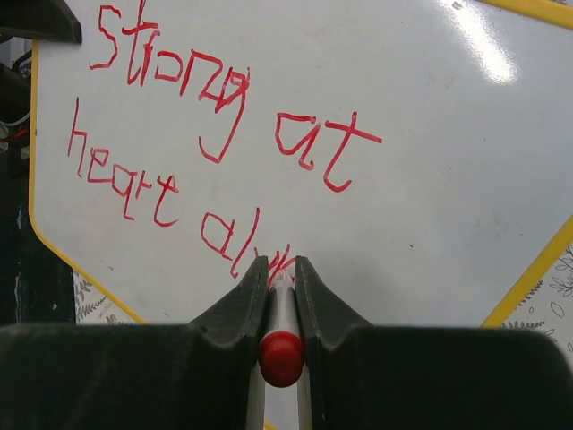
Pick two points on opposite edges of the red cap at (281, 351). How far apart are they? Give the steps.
True span ≈ 1.2 cm
Edges: (281, 331), (281, 387)
Span in pixels = 387 − 331 = 56 px
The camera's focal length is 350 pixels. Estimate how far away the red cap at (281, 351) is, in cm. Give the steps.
Distance = focal length × true span ÷ span in pixels = 350 × 1.2 ÷ 56 = 7.5 cm
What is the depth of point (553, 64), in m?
0.132
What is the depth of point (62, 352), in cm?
3.3
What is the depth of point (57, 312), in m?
0.350
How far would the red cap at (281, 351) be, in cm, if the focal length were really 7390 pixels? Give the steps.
Distance = focal length × true span ÷ span in pixels = 7390 × 1.2 ÷ 56 = 158.4 cm
